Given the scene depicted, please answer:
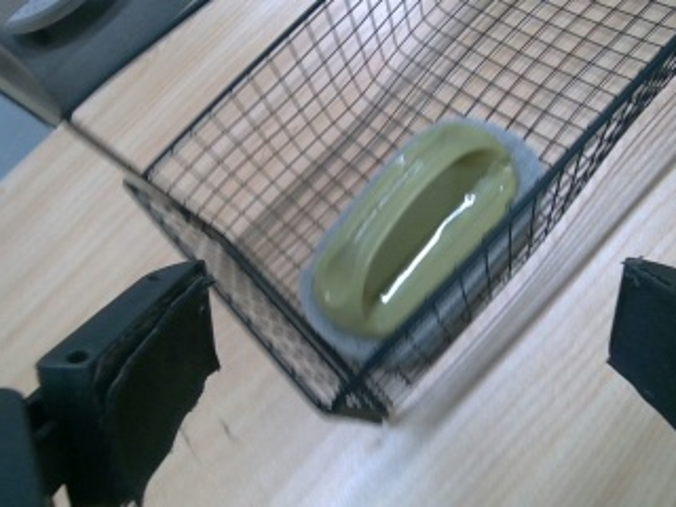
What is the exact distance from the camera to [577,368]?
7.72 inches

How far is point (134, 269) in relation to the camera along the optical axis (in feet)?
1.01

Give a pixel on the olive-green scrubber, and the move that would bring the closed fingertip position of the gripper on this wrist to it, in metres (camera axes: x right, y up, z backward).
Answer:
[417, 235], offset (0.019, 0.015, -0.087)

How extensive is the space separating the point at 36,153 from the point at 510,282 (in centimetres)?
38.6

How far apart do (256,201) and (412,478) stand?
180 millimetres

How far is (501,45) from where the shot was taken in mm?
273

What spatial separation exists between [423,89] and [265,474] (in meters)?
0.23

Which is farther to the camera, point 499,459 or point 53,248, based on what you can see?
point 53,248

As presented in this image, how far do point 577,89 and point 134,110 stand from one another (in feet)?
1.04

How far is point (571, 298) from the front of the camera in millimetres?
207

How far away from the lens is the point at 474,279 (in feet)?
0.54

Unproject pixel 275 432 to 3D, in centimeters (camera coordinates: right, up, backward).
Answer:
(-3.1, -9.0, -23.2)

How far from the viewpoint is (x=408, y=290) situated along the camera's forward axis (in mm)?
199

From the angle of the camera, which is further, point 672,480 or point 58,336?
point 58,336

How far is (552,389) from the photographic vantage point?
0.20 meters

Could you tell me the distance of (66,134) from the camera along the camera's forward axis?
0.39 metres

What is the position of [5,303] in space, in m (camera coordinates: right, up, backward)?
(-0.237, -0.036, -0.338)

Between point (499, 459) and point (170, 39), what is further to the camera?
point (170, 39)
